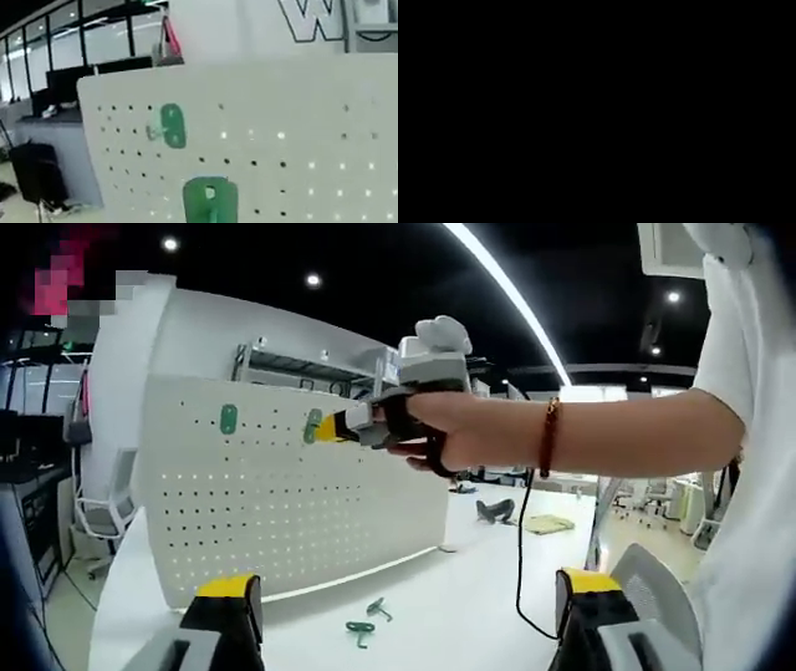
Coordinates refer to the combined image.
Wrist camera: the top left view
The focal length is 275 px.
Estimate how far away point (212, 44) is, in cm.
252.6
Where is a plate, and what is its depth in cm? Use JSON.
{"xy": [388, 191], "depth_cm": 19.2}
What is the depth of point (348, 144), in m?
0.200
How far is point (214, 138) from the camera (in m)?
0.248
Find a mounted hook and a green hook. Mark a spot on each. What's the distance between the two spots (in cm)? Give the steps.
Mounted hook: at (172, 125), depth ≈ 26.4 cm
Green hook: at (210, 206), depth ≈ 12.1 cm
Gap in the image plane ≈ 4.8 cm
Depth gap = 26.4 - 12.1 = 14.3 cm
Straight-line distance = √(gap in the image plane² + depth gap²) = √(4.8² + 14.3²) = 15.1 cm
